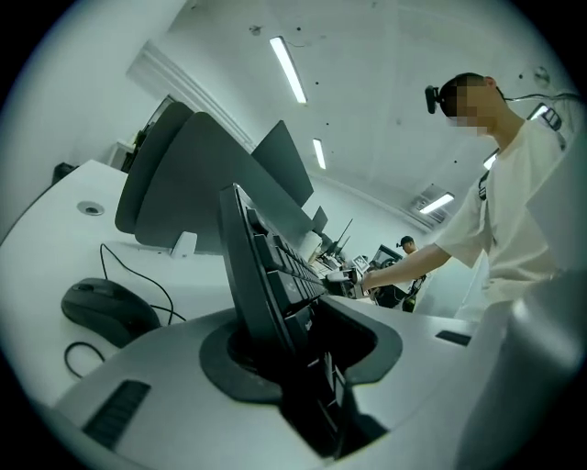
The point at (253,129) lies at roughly 111.1 inches from the camera.
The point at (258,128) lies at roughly 113.3 inches from the camera.
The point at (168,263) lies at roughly 7.7 inches from the camera.
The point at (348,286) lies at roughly 16.2 inches from the camera.
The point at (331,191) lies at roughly 177.8 inches from the camera.
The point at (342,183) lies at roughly 178.4 inches from the camera.
